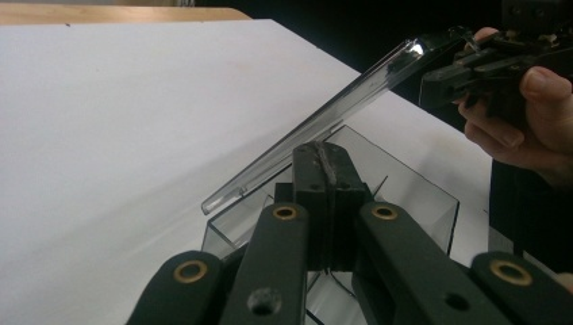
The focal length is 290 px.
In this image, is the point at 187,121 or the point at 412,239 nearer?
the point at 412,239

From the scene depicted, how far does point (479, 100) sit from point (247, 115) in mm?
229

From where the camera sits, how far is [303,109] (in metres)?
0.379

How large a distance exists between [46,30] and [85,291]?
0.304 metres

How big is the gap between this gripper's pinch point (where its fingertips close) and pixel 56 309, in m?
0.141

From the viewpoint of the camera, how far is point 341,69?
1.809 feet

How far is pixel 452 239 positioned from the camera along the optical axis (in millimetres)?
211

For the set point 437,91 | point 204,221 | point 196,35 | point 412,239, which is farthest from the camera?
point 196,35

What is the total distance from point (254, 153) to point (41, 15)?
33.3cm

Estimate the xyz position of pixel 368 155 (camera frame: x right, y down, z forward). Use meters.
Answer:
(0.079, -0.007, 0.283)

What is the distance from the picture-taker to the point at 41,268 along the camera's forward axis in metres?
0.150

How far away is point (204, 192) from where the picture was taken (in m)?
0.223

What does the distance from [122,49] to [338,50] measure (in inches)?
19.94

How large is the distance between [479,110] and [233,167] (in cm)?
23.6

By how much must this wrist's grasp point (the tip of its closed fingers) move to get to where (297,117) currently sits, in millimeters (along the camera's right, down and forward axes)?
(4, -57, 247)

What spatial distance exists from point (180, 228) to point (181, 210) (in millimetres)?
15

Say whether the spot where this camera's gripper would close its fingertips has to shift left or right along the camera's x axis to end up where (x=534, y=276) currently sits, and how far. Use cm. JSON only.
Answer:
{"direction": "right", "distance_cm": 3.7}

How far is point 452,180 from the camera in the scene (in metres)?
0.375

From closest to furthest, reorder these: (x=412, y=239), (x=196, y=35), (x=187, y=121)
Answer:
(x=412, y=239)
(x=187, y=121)
(x=196, y=35)

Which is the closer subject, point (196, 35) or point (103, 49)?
point (103, 49)

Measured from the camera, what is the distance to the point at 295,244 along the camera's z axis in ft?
0.205

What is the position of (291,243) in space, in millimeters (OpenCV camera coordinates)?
(1, 17, 63)

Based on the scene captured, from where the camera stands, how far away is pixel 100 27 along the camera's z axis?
0.355m

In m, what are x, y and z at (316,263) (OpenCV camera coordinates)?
(0.008, 0.028, 0.082)

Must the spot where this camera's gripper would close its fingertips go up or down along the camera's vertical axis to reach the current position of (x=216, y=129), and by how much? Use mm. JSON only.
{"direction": "up", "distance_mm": 34}

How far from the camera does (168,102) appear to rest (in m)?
0.291
